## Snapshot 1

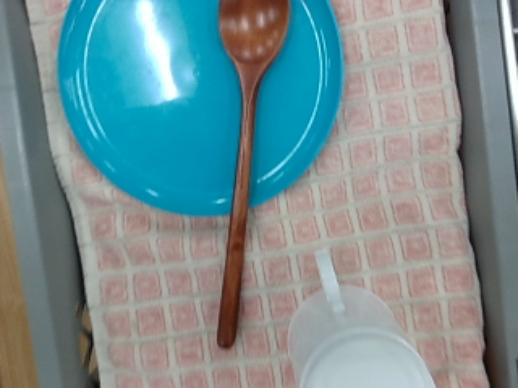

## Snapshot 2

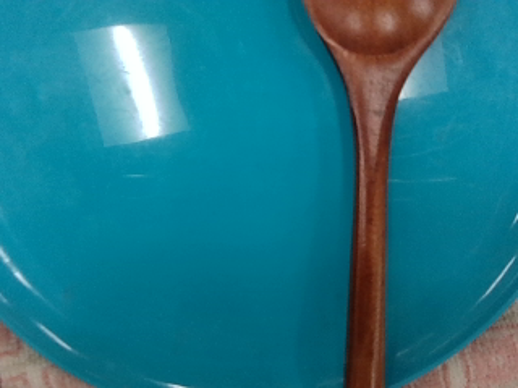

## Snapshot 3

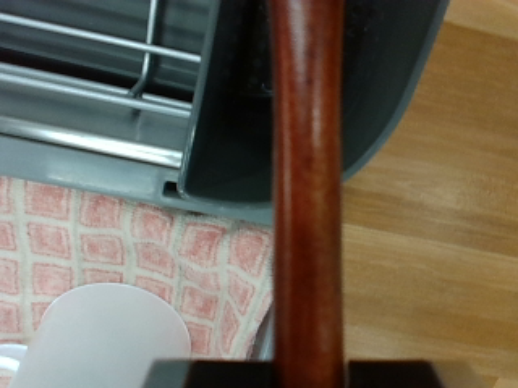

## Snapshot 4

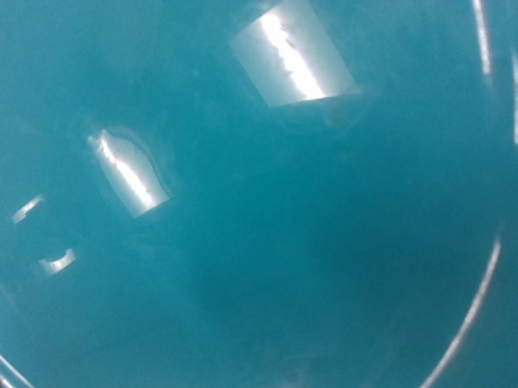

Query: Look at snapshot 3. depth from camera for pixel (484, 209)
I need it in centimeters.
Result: 32.1 centimetres
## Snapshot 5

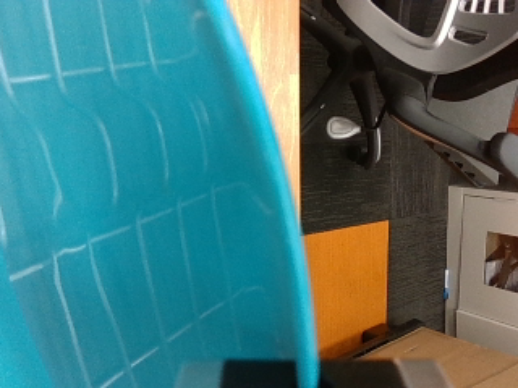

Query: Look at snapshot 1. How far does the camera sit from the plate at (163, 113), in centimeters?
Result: 31.5 centimetres
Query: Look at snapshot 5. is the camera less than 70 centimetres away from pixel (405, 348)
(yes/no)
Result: No
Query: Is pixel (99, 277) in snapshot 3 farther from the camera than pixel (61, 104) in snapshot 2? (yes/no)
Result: Yes
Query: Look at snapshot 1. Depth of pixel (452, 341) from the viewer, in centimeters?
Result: 31.2 centimetres
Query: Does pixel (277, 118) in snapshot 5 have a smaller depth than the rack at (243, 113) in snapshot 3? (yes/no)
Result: No
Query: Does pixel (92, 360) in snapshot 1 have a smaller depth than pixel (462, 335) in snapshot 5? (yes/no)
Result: Yes
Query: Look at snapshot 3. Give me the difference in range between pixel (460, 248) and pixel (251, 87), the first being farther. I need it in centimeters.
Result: 10.4 centimetres
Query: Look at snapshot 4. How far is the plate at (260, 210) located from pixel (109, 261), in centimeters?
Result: 3.9 centimetres
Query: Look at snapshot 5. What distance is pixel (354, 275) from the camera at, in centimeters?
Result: 153.0 centimetres
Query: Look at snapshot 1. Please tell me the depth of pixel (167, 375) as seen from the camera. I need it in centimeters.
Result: 32.6 centimetres
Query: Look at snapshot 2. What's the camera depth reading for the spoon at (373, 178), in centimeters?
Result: 12.2 centimetres
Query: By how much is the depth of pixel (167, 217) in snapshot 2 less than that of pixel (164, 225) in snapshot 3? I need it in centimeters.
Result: 6.6 centimetres
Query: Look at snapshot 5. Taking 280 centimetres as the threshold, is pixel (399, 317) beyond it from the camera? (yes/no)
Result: No
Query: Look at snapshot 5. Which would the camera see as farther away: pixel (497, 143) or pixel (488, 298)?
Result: Pixel (488, 298)
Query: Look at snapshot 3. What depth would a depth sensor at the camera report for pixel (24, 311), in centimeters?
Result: 23.0 centimetres
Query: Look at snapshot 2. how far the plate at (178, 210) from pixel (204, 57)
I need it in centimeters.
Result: 4.1 centimetres
